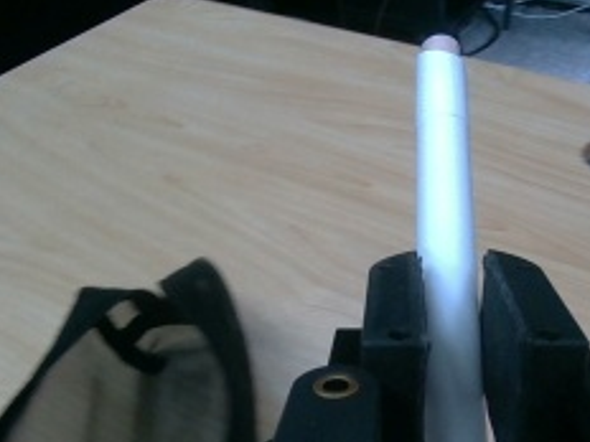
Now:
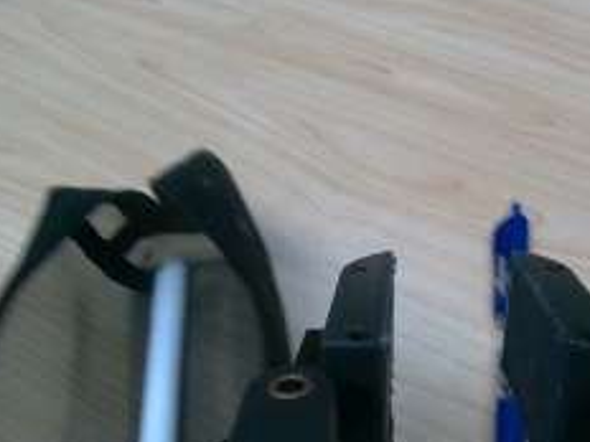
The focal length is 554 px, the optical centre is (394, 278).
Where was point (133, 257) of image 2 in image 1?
[141, 345]
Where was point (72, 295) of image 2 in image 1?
[92, 371]
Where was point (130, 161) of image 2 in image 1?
[149, 258]
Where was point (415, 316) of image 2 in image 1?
hidden
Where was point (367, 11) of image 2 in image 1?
[354, 134]
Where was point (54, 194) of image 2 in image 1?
[83, 292]
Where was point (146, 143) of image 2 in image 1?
[163, 244]
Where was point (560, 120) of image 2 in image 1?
[509, 225]
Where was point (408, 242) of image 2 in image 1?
hidden
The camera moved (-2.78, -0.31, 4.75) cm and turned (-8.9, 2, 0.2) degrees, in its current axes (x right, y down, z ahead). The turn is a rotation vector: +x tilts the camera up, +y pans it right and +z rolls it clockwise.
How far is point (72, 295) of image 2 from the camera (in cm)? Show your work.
Match in image 1: (92, 371)
Lens distortion: small
Without the rotation = (92, 371) rotated by (8.9, -2, -0.2) degrees = (71, 286)
Disparity in y = 286 - 295 = -9 px, too small to triangulate
Estimated depth: about 24.3 cm
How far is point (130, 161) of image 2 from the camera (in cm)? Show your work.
Match in image 1: (149, 258)
Lens distortion: small
Without the rotation = (149, 258) rotated by (8.9, -2, -0.2) degrees = (121, 170)
Disparity in x = 121 - 130 = -9 px, too small to triangulate
Estimated depth: about 28.7 cm
